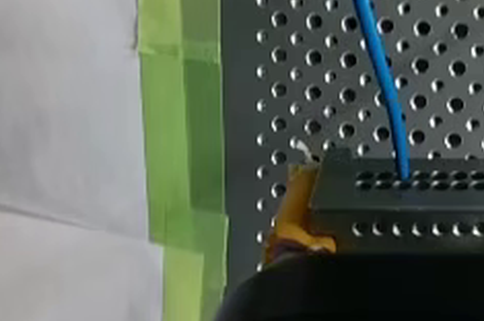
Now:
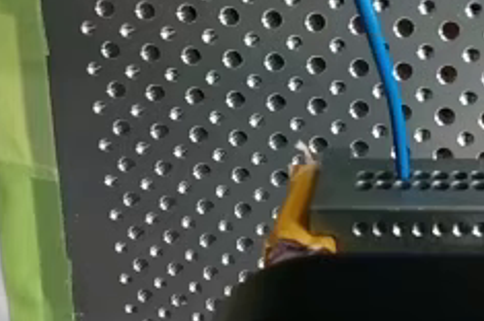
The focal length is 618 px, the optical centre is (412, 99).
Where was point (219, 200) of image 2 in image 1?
out of view
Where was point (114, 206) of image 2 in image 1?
out of view
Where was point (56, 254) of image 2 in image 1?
out of view
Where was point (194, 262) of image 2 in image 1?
out of view
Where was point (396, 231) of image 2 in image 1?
moved
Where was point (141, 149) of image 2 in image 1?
out of view
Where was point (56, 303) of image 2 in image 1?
out of view
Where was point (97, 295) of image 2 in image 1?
out of view
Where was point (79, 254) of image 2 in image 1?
out of view
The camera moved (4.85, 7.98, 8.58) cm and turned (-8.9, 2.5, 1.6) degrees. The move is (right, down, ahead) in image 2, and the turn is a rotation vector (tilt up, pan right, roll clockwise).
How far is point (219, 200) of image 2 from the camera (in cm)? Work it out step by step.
Same point in image 1: out of view, so can't triangulate
Depth: about 31.6 cm
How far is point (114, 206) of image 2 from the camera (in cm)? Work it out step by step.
Same point in image 1: out of view, so can't triangulate
Depth: about 32.7 cm
